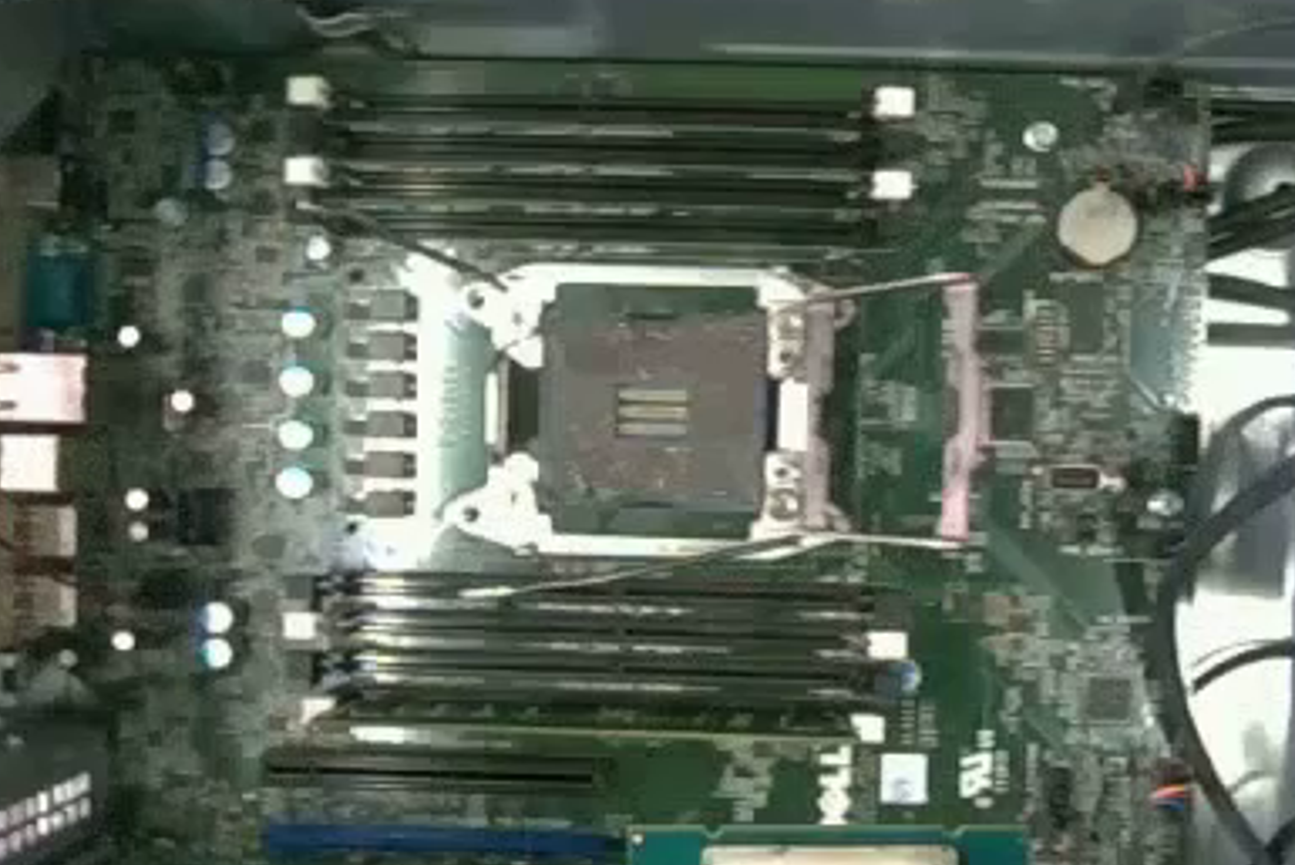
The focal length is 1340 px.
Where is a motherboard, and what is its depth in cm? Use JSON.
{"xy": [600, 452], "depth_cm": 34.8}
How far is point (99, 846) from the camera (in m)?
0.341
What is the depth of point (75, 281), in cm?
34.1
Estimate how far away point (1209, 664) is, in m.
0.359
